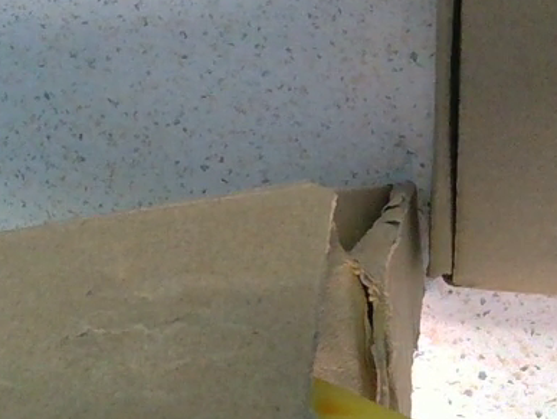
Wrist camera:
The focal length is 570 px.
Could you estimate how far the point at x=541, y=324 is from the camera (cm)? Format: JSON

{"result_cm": 24.1}

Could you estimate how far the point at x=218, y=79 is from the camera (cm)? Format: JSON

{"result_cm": 27.0}

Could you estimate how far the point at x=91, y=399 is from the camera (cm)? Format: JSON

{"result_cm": 8.9}

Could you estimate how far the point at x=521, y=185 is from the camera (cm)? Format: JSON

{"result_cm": 18.8}

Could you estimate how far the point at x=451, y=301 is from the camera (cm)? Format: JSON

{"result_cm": 25.1}

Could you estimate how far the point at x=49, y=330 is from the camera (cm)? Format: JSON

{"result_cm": 10.8}

